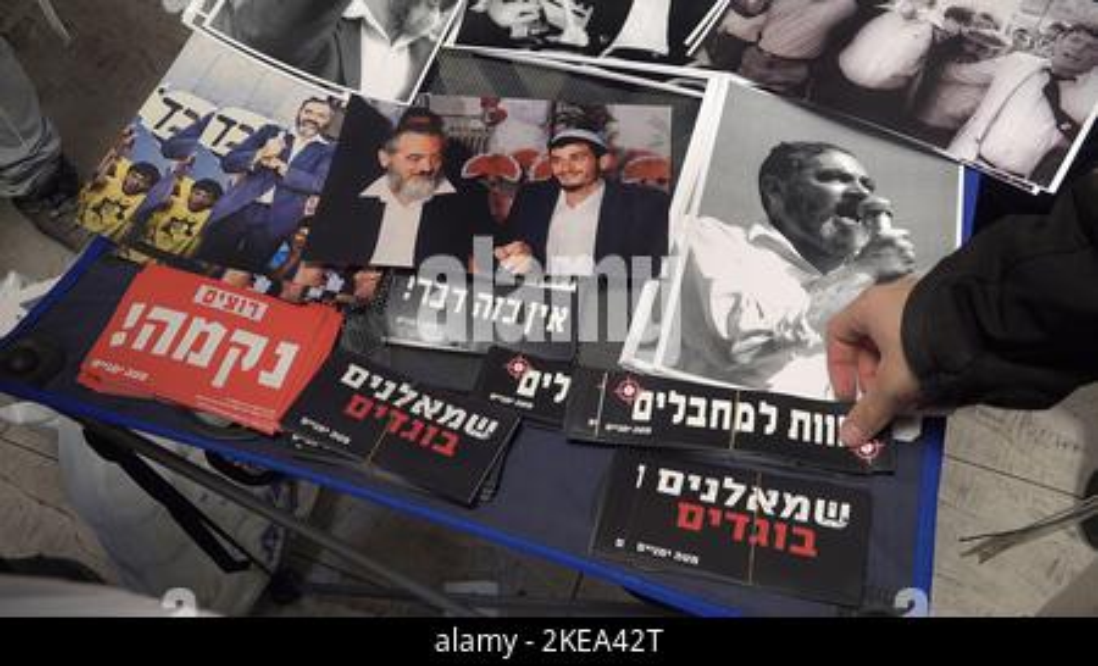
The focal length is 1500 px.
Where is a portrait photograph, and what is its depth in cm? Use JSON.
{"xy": [501, 181], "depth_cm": 122.3}
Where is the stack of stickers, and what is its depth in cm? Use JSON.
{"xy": [211, 347], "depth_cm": 116.8}
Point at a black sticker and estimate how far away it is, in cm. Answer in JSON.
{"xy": [716, 420], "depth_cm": 111.5}
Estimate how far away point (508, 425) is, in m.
1.132
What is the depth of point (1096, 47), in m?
1.231
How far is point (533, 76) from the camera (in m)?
1.283
